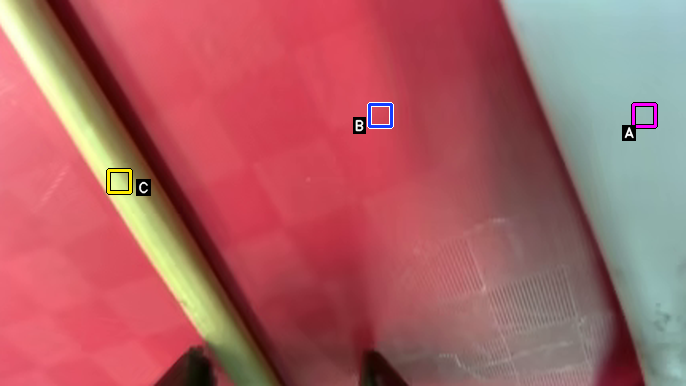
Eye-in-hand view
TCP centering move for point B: 0.014 meters to the right, 0.050 meters up
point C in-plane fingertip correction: 0.023 meters to the left, 0.041 meters up
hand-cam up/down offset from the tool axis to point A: 0.053 meters up
